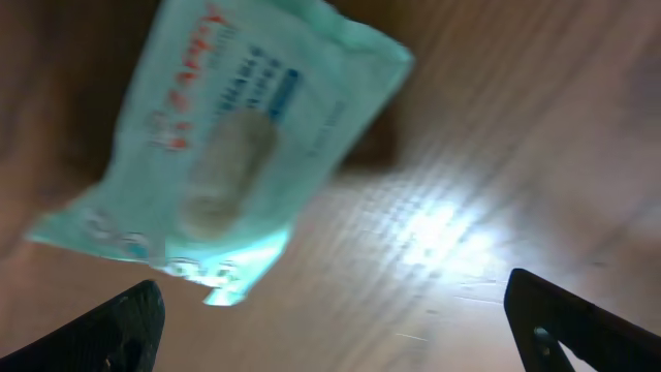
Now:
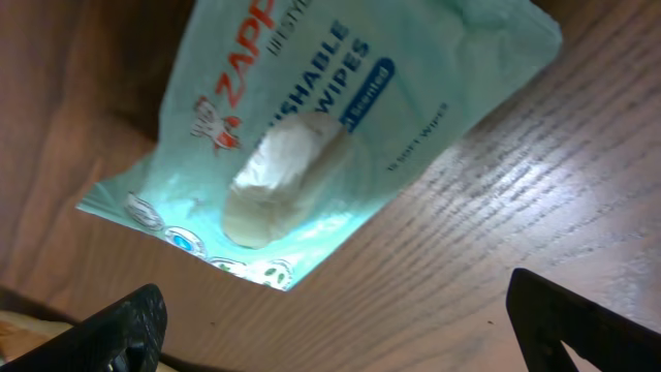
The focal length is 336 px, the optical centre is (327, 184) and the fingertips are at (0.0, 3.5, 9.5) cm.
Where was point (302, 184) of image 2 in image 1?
[243, 170]
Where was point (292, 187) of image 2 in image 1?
[236, 174]
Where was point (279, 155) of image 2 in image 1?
[224, 144]
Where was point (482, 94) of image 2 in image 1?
[367, 95]
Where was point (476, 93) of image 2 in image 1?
[362, 94]
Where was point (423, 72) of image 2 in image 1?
[321, 79]
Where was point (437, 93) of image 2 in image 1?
[334, 92]
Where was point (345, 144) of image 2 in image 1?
[272, 131]
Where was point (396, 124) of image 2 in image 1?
[308, 116]
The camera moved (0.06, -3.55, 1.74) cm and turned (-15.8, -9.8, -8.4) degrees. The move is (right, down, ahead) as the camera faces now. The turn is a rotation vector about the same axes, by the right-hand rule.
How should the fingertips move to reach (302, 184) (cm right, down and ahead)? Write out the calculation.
In image 1: (243, 170)
Lens distortion: small
Corrected for the turn = (243, 170) rotated by (15.8, 9.8, 8.4) degrees = (309, 67)
Parallax in y = 67 - 184 = -117 px
Pixels from centre = 67 - 184 = -117 px
Depth = (focal length * move down - pixels from centre * move ahead) / parallax = (336 * (-3.55) - (-117) * 1.74) / (-117) = (-1192.8 - (-203.58)) / (-117) = -989.22 / (-117) = 8.5 cm
Right of the camera = (x - centre x) * depth / focal length = (302 - 327) * 8.5 / 336 = -0.6 cm
Down from the camera = (y - centre y) * depth / focal length = (184 - 184) * 8.5 / 336 = 0.0 cm
Offset = (right, down, depth) - fingertips = (-0.6, 0.0, 8.5) - (0.0, 3.5, 9.5) = (-0.6, -3.5, -1.0) cm
If I closed now, would that point be between the fingertips? no
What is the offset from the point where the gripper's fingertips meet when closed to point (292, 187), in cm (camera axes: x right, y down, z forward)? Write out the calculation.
In image 1: (236, 174)
Lens distortion: small
Corrected for the turn = (236, 174) rotated by (15.8, 9.8, 8.4) degrees = (302, 70)
Parallax in y = 70 - 187 = -117 px
Pixels from centre = 70 - 184 = -114 px
Depth = (focal length * move down - pixels from centre * move ahead) / parallax = (336 * (-3.55) - (-114) * 1.74) / (-117) = (-1192.8 - (-198.36)) / (-117) = -994.44 / (-117) = 8.5 cm
Right of the camera = (x - centre x) * depth / focal length = (292 - 327) * 8.5 / 336 = -0.9 cm
Down from the camera = (y - centre y) * depth / focal length = (187 - 184) * 8.5 / 336 = 0.1 cm
Offset = (right, down, depth) - fingertips = (-0.9, 0.1, 8.5) - (0.0, 3.5, 9.5) = (-0.9, -3.4, -1.0) cm
If I closed now, would that point be between the fingertips? no
